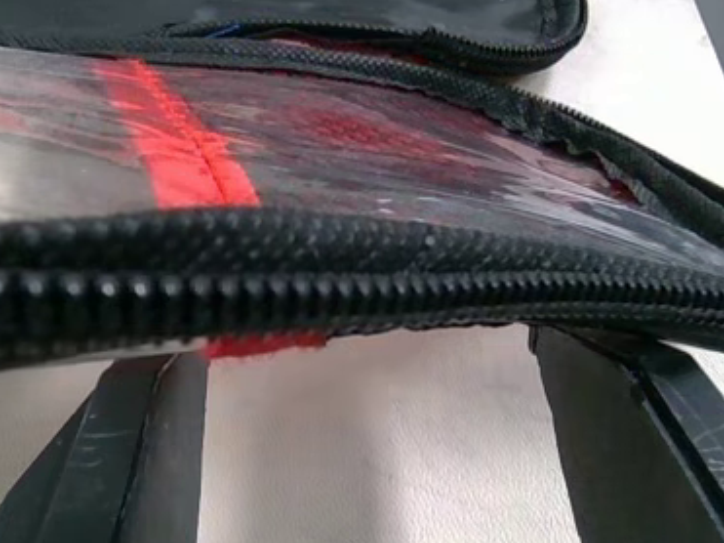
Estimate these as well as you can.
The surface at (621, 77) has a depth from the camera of 22.4cm.
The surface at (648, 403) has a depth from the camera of 7.6cm.
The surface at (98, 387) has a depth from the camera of 7.7cm.
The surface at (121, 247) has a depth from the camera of 6.2cm.
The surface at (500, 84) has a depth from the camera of 21.1cm.
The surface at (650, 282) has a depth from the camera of 7.9cm.
